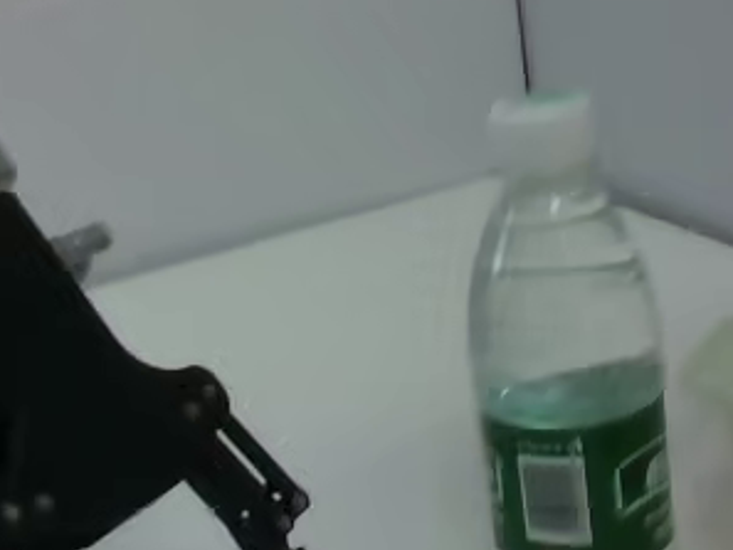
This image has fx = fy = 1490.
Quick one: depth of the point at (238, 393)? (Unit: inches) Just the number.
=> 28.8
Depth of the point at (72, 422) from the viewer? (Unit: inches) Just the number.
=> 15.4
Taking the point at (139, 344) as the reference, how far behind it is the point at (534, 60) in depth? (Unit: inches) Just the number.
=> 7.5
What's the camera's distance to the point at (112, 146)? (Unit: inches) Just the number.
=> 35.8
